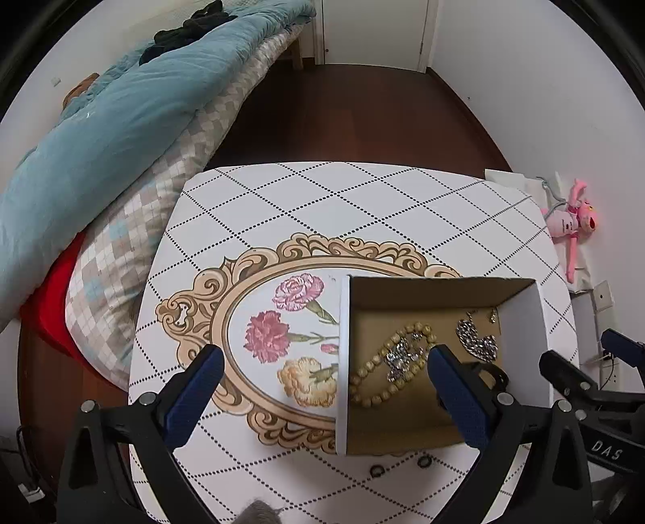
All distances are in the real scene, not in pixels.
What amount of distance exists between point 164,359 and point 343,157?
961mm

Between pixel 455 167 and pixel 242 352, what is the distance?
1133mm

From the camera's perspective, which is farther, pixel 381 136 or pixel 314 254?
pixel 381 136

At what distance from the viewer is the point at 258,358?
212 mm

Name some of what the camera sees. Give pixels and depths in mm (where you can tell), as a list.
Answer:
- flower medallion [282,323]: 225 mm
- beads [387,371]: 201 mm
- teal duvet [101,133]

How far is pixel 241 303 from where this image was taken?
234 millimetres

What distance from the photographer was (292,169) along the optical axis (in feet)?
1.008

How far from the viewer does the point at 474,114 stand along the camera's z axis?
1.032 meters

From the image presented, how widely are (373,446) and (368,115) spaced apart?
4.484 ft

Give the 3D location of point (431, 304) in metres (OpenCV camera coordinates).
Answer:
(0.097, 0.027, 0.208)

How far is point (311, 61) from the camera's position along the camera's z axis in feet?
4.789

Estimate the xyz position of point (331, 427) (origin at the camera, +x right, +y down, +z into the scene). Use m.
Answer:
(0.006, 0.133, 0.185)

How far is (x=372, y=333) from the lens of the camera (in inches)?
8.53

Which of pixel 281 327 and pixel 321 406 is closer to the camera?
pixel 321 406

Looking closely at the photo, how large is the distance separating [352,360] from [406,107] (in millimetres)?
1480

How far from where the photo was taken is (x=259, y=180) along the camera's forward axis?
30.1cm

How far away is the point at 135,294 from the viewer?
267 millimetres
